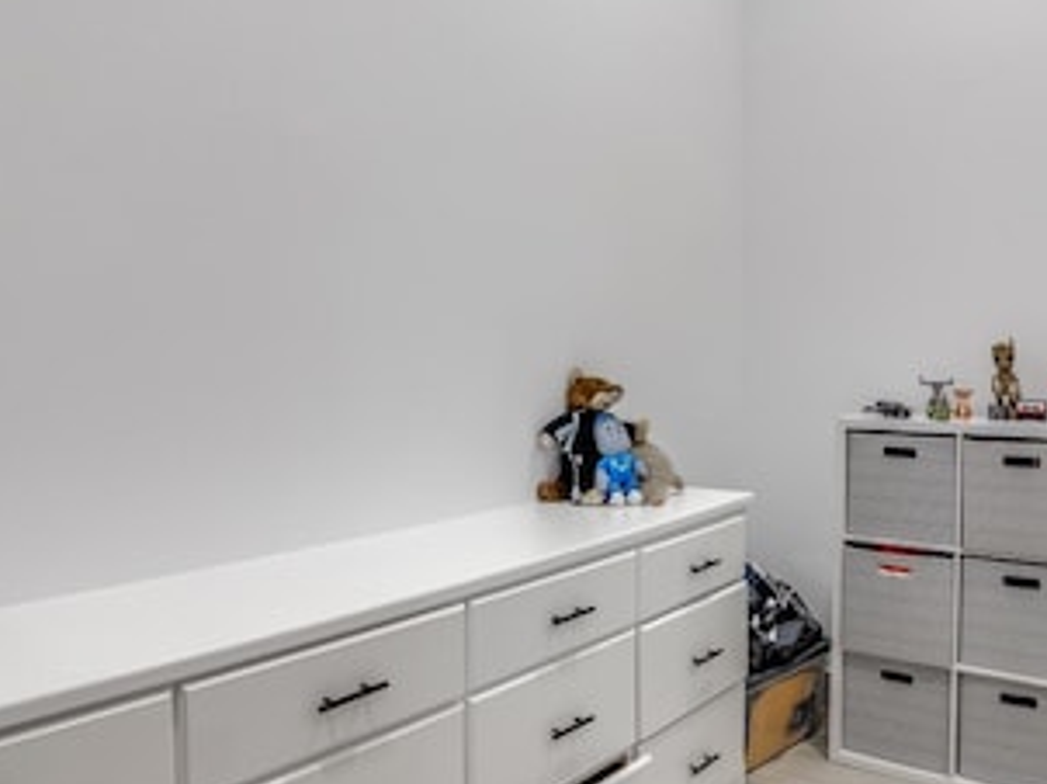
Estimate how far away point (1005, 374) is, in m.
2.689
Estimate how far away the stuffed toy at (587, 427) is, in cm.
250.0
